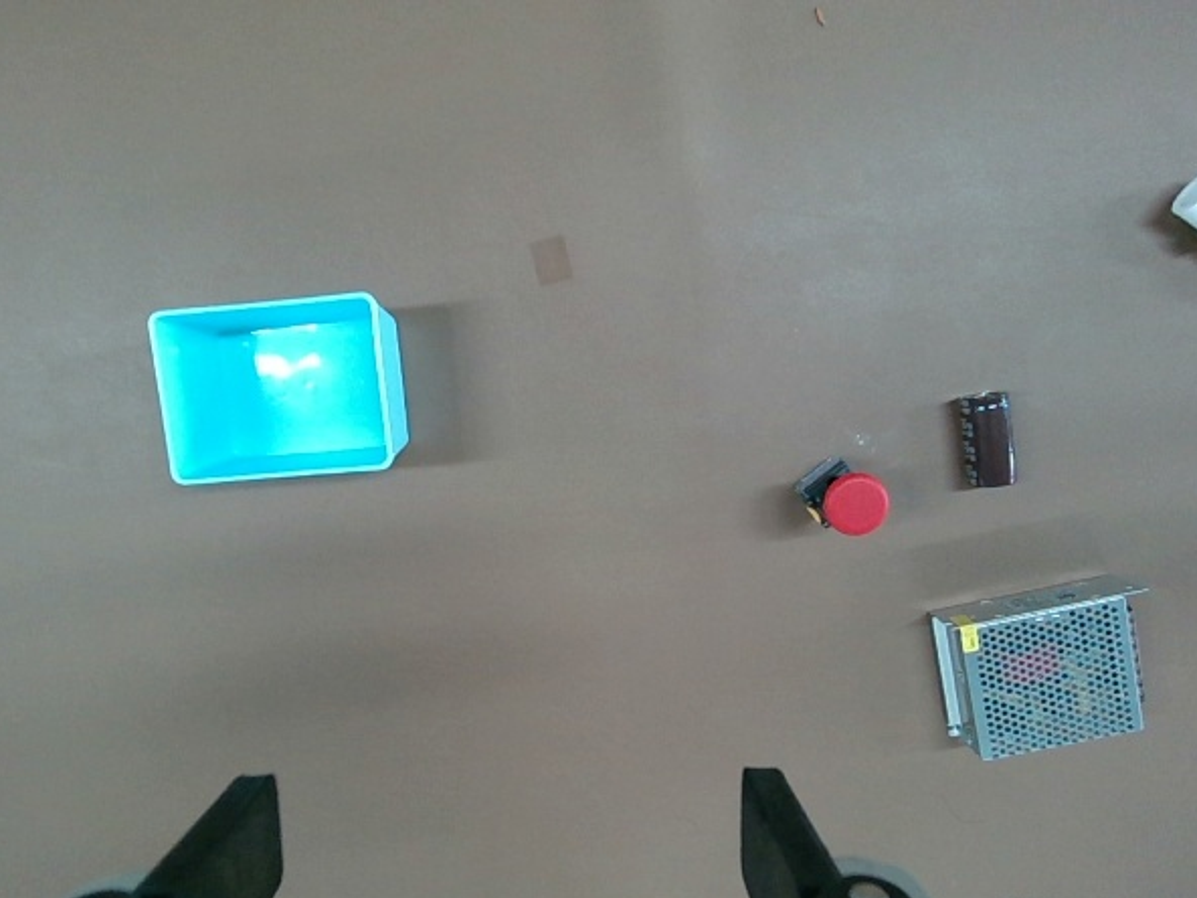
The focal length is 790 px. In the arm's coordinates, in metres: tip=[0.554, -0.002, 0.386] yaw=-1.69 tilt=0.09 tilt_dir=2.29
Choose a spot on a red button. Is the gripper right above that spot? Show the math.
Red button: at (856, 504)
Where the gripper would land: (584, 493)
Error right in the image ≈ 0.169 m
Error up in the image ≈ 0.002 m
Image right, in the arm's axes = (cos(yaw), sin(yaw)) = (cos(-1.69), sin(-1.69)) = (-0.119, -0.993)
Image up, in the arm's axes = (-sin(yaw), cos(yaw)) = (0.993, -0.119)
Move = error right * image right + error up * image up = 0.169 * (-0.119, -0.993) + 0.002 * (0.993, -0.119) = (-0.018, -0.168) m
New position = tip + move = (0.554, -0.002) + (-0.018, -0.168) = (0.536, -0.170) m
Length of the move = sqrt((-0.018)^2 + (-0.168)^2) = 0.169 m
Lined up (within 0.02 m)? 0.169 >= 0.02, so no
